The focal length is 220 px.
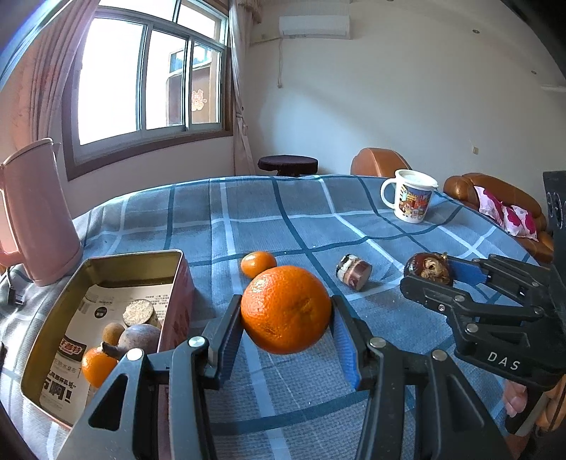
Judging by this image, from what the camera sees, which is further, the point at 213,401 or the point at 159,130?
the point at 159,130

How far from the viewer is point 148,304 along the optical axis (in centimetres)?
16.3

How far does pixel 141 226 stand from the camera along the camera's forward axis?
328 millimetres

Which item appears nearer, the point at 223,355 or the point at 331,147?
the point at 223,355

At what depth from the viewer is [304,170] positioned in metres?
2.052

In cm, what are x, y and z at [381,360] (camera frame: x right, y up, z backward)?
(3.5, -4.2, -6.5)

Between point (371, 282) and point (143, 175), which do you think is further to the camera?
point (143, 175)

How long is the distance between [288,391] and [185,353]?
0.103 metres

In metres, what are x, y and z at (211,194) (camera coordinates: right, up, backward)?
(-0.139, 0.094, -0.390)

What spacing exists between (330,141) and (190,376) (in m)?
2.591

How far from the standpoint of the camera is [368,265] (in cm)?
22.9

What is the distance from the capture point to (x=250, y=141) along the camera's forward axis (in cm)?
246.1

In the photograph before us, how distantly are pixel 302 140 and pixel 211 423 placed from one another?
2623 millimetres

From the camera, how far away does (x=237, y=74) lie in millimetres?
1732

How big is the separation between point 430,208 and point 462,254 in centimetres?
17.1

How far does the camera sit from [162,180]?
4.364 ft

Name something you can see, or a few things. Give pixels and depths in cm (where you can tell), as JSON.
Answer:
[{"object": "pink kettle", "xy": [35, 209]}, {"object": "brown round fruit", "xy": [113, 332], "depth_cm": 13.5}, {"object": "open tin", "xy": [106, 263], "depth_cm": 19.8}, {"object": "blue checked tablecloth", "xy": [247, 219], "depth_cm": 37.2}]

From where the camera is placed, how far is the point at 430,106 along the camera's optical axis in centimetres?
168.8
